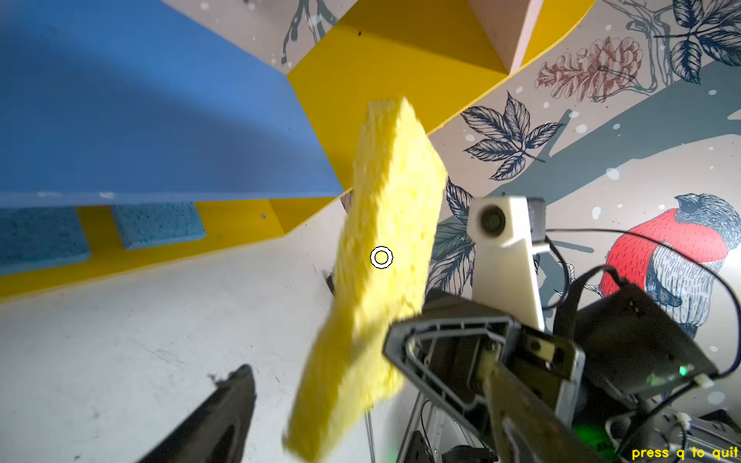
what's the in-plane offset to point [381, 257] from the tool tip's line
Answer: In its own frame, the gripper should go toward point [381, 257] by 0.006m to the right and 0.033m up.
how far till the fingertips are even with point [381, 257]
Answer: The remaining forward travel before the fingers are even with point [381, 257] is 0.022m.
